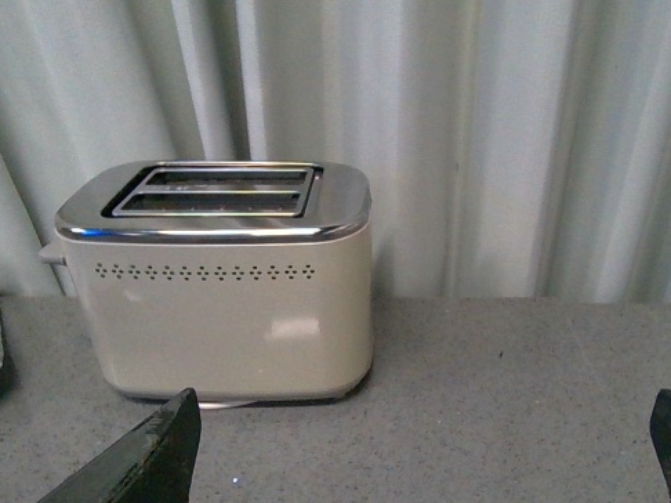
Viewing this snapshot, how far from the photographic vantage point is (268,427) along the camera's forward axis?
47.7 cm

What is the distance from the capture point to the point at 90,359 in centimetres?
57.5

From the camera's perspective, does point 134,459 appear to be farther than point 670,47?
No

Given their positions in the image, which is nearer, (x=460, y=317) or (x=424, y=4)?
(x=424, y=4)

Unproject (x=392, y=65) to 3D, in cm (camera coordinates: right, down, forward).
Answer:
(5.7, -18.4, 55.1)

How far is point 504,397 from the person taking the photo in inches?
19.54

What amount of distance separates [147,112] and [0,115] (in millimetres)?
174

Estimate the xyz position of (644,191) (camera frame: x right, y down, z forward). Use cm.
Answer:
(33.2, -6.5, 57.3)

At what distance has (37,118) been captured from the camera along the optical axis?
0.618 metres

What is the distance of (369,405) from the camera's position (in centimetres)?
49.5

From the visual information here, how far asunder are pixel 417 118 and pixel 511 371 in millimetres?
277

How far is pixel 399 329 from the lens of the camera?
0.602 metres

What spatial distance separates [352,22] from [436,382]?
0.367m

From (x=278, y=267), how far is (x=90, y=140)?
29.6cm

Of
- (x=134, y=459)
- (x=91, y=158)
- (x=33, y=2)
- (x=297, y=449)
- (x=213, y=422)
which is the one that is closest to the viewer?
(x=134, y=459)

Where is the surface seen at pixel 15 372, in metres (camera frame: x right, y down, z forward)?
(-0.320, 0.122, 0.563)

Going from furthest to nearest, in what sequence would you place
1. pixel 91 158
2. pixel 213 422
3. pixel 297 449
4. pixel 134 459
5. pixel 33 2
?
pixel 91 158 > pixel 33 2 > pixel 213 422 > pixel 297 449 > pixel 134 459

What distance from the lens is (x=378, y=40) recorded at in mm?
551

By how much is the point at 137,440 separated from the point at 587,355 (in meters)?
0.552

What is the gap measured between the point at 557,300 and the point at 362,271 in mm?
314

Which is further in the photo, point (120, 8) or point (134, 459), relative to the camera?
point (120, 8)

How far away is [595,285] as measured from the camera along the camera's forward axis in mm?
644

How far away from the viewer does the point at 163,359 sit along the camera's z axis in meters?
0.472
